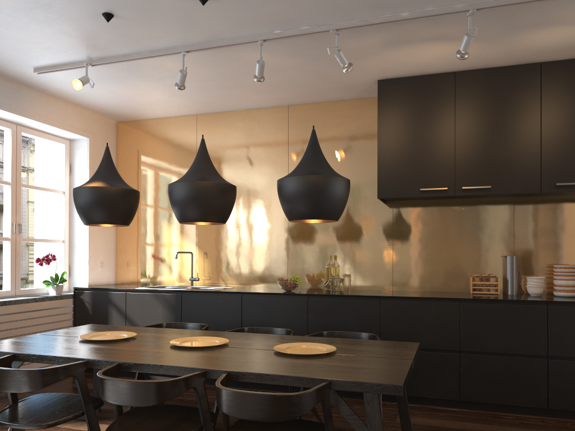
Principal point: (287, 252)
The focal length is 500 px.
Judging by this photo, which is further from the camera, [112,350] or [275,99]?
[275,99]

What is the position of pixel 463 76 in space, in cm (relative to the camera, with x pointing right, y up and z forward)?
(148, 148, 417)

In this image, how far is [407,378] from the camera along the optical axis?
2.27 meters

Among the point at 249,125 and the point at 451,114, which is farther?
the point at 249,125

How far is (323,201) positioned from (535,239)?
8.87 feet

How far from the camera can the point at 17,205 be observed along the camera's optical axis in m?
4.80

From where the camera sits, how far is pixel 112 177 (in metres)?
3.16

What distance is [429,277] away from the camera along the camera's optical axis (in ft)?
15.4

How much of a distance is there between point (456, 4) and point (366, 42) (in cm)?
73

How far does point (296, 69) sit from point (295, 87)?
1.47ft

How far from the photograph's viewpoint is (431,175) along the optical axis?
424 cm

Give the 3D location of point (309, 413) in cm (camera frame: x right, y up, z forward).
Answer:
(17, -124, 384)

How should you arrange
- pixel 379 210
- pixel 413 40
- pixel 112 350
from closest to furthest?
pixel 112 350, pixel 413 40, pixel 379 210

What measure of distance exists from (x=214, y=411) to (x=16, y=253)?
8.88 ft

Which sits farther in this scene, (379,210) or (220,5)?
(379,210)

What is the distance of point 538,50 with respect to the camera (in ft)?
12.4

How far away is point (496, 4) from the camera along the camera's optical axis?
3.03 metres

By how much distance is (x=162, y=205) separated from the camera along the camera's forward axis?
18.5ft

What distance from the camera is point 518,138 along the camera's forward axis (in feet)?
13.2

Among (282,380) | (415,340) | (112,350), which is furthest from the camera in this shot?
(415,340)

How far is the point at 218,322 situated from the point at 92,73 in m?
2.46

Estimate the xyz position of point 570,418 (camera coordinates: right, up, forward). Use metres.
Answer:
(2.13, -1.24, 3.73)

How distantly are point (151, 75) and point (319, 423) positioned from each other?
3345mm
